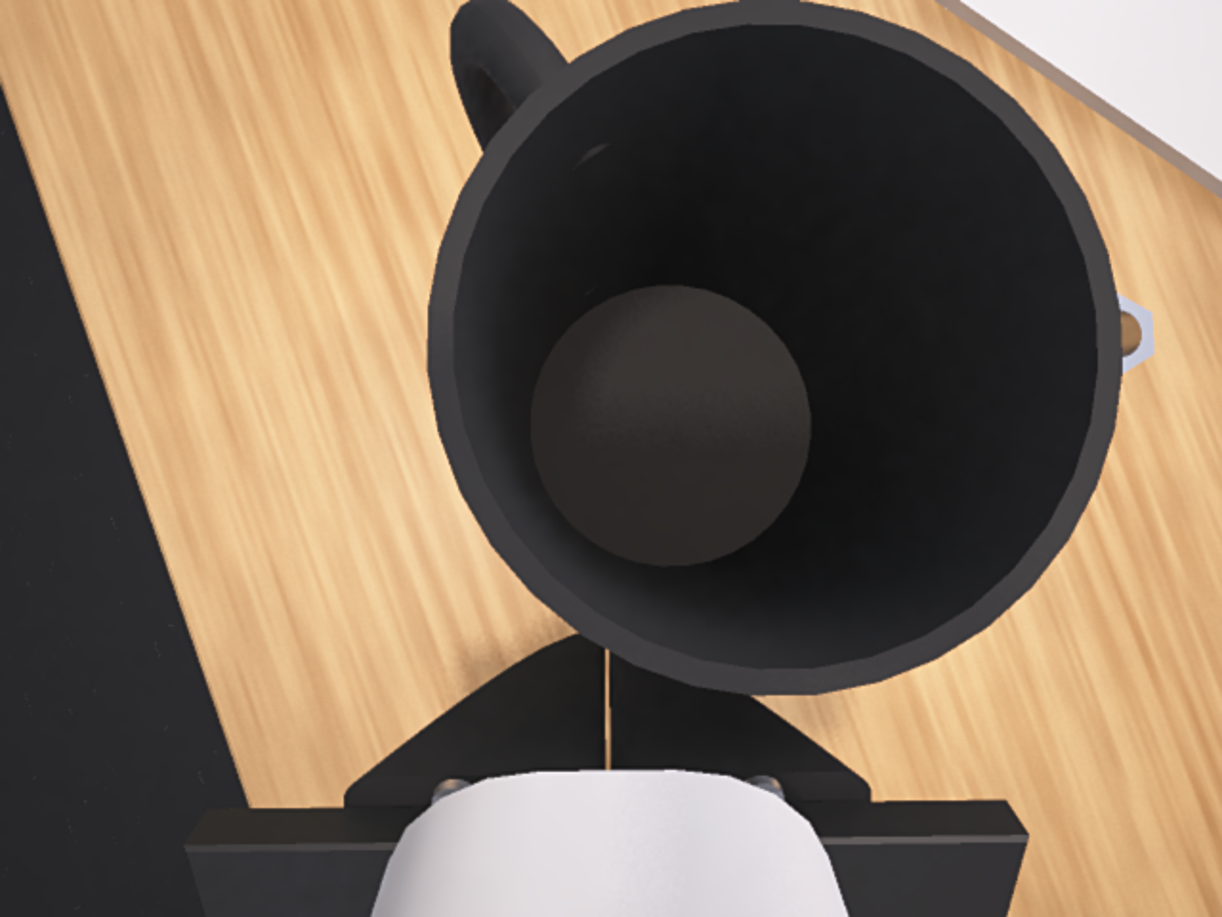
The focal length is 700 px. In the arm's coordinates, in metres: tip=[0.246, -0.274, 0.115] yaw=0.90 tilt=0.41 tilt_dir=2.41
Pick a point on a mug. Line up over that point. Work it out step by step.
Mug: pixel (766, 339)
Where the gripper would land: (601, 605)
Error right in the image ≈ 0.045 m
Error up in the image ≈ 0.072 m
Image right, in the arm's axes = (cos(yaw), sin(yaw)) = (cos(0.90), sin(0.90)) = (0.622, 0.783)
Image up, in the arm's axes = (-sin(yaw), cos(yaw)) = (-0.783, 0.622)
Move = error right × image right + error up × image up = 0.045 × (0.622, 0.783) + 0.072 × (-0.783, 0.622) = (-0.028, 0.080) m
Goal = tip + move = (0.246, -0.274) + (-0.028, 0.080) = (0.218, -0.194) m
Length of the move = √((-0.028)² + 0.080²) = 0.085 m
Already lined up (within 0.02 m)? 0.085 ≥ 0.02, so no
